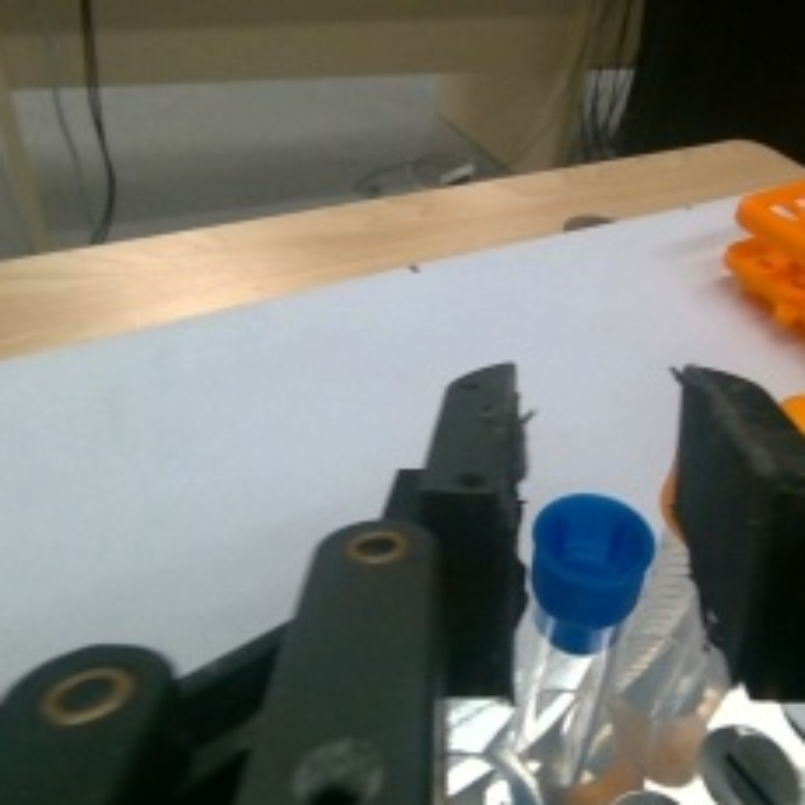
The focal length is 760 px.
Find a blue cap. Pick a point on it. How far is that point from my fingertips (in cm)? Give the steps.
Where the fingertips would meet: at (588, 433), depth: about 11.2 cm
Blue cap: at (589, 533), depth: about 8.9 cm
Ahead = object depth - fingertip depth = 8.9 - 11.2 = -2.3 cm
Right of the fingertips: about -0.2 cm
Down from the fingertips: about 1.1 cm
Distance = sqrt(ahead^2 + right^2 + down^2) = sqrt((-2.3)^2 + (-0.2)^2 + 1.1^2) = 2.6 cm
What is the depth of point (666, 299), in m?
0.392
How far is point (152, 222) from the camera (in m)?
1.548
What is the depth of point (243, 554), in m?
0.236
